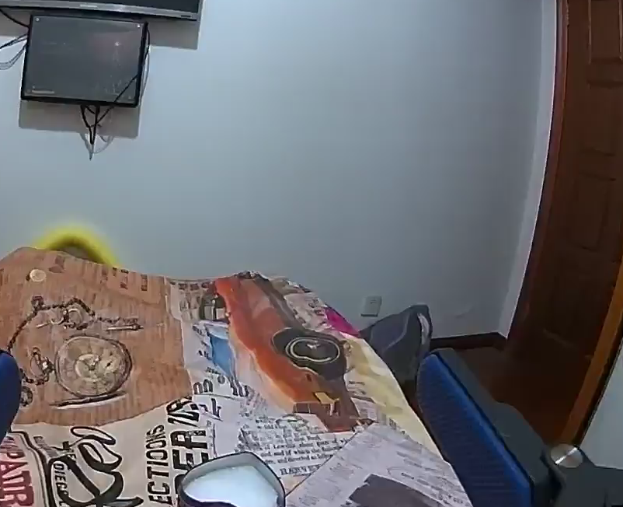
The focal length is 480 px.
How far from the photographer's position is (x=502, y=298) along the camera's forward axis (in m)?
2.399

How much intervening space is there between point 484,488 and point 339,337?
90.3 cm

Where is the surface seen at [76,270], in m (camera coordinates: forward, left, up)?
(0.895, 0.477, -0.040)

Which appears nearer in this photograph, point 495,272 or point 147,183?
point 147,183

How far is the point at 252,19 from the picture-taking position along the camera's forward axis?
1526 mm

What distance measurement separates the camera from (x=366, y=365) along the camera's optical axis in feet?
3.097

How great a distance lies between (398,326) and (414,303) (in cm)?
32.5

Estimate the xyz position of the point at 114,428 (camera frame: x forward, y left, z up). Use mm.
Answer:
(528, 234, -223)

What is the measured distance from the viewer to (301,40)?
63.58 inches

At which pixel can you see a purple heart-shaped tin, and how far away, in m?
(234, 504), 0.402 m

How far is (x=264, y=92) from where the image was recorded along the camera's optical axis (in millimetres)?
1618

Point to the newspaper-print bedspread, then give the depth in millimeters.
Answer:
[141, 339], 779 millimeters

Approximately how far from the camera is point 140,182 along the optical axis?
60.65 inches

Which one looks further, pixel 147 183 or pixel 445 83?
pixel 445 83

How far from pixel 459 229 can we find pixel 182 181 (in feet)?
4.138

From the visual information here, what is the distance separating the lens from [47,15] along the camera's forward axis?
120.2 cm

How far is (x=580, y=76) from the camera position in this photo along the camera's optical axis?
6.203ft

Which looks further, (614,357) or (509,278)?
(509,278)

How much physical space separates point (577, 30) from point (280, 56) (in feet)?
4.878
